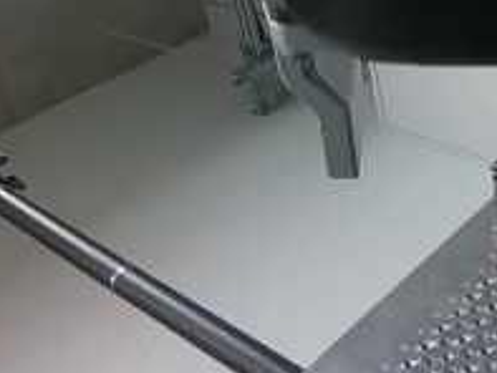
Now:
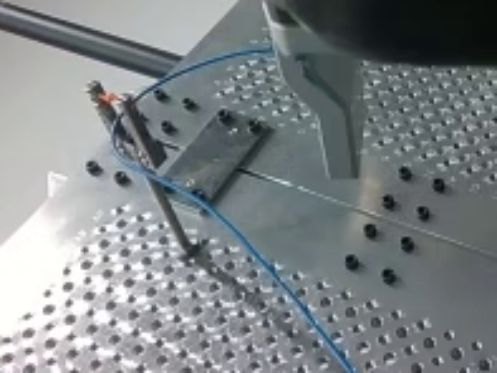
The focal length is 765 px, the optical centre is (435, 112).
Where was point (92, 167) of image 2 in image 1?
out of view
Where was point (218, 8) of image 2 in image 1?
[388, 246]
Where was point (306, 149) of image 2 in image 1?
out of view
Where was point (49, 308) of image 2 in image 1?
out of view
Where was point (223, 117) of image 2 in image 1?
out of view
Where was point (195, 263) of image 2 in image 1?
out of view
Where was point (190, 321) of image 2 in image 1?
out of view
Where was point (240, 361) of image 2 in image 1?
out of view
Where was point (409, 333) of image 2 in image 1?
out of view
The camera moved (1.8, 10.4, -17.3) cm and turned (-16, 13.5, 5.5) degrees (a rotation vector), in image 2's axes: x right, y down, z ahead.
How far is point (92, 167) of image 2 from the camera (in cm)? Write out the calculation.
Same point in image 1: out of view, so can't triangulate
Estimated depth ≈ 63.7 cm
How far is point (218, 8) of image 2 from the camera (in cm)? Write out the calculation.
Same point in image 1: (388, 246)
Lens distortion: small
With the camera's turn undone = (388, 246) rotated by (16, -13.5, -5.5) degrees = (205, 44)
Disparity in y = 44 − 8 = 36 px
Pixels from centre = 44 − 112 = -68 px
Depth = (focal length × move down − pixels from centre × move ahead) / disparity = (765 × 10.4 − (-68) × (-17.3)) / 36 = (7956 − 1176.4) / 36 = 6779.6 / 36 = 188.3 cm
